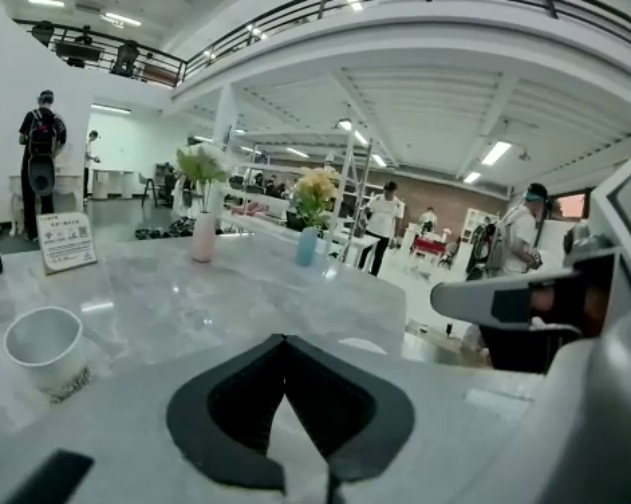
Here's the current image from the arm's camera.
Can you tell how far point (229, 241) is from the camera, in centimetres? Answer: 66.3 cm, roughly.
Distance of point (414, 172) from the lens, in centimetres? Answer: 555.8 cm or so.
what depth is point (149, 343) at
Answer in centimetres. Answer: Close to 20.5 cm.
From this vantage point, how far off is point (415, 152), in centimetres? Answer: It's 474.2 cm away.
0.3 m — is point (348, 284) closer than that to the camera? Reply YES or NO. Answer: NO
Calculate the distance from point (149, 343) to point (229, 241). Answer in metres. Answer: They're about 0.493 m apart.
